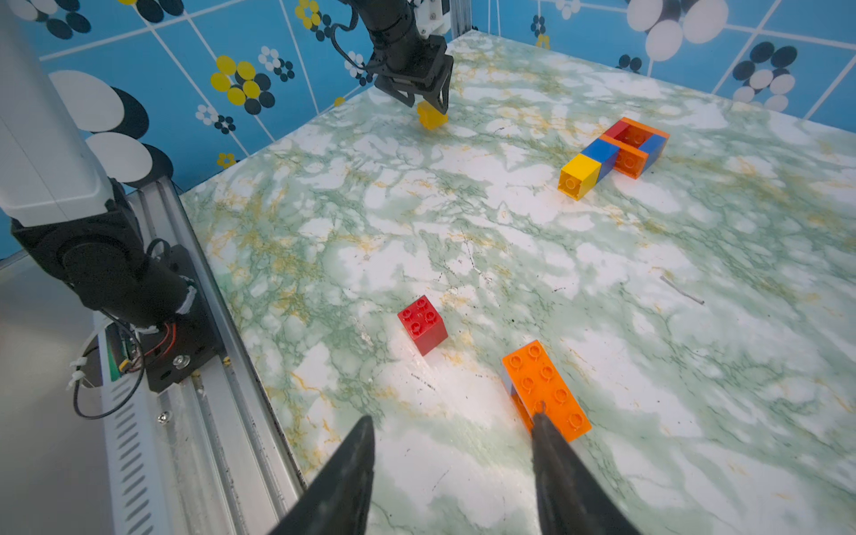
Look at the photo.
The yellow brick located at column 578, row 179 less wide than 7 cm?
yes
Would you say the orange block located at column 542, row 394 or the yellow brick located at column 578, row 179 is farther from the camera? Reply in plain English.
The yellow brick is further.
